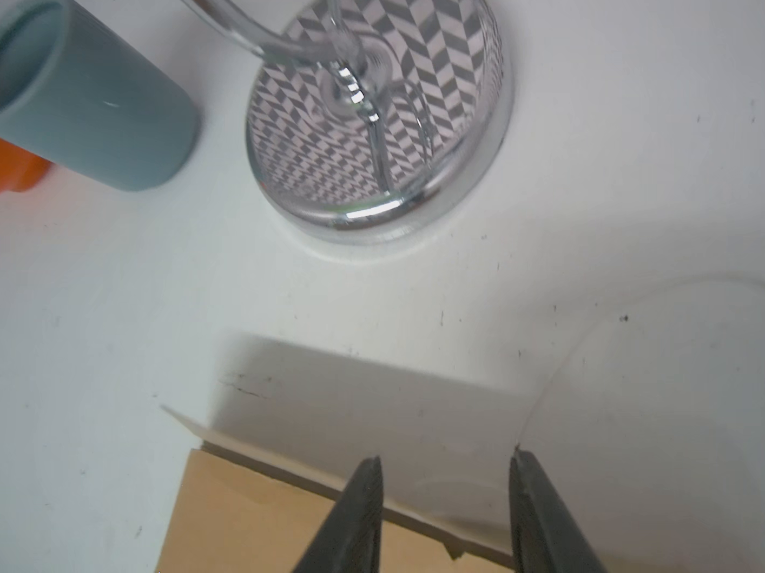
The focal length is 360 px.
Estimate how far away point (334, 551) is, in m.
0.06
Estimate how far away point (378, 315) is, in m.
0.17
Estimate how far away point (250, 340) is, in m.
0.19
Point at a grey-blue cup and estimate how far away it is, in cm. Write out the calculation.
Position in the image: (59, 90)
Endpoints: (54, 162), (114, 33)
Apparent span = sqrt((114 - 54)^2 + (162 - 33)^2) = 142 px
Actual span ≈ 7.1 cm
Distance from the camera = focal length * actual span / apparent span = 360 * 7.1 / 142 = 18.0 cm
